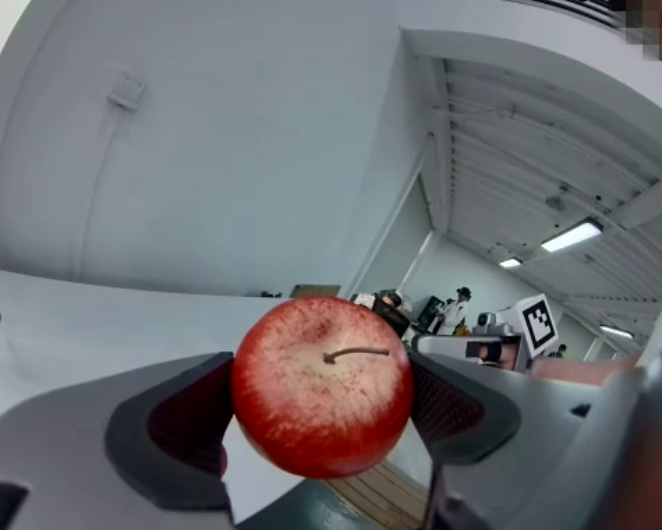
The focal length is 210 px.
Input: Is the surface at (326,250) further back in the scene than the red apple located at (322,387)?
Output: yes
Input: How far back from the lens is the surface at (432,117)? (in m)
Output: 1.523 meters
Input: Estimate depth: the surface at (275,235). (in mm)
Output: 932 millimeters
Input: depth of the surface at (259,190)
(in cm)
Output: 74.5 centimeters
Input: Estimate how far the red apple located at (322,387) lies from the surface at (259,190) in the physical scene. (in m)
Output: 0.802 meters
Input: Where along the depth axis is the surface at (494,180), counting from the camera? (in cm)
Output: 212.7 centimeters
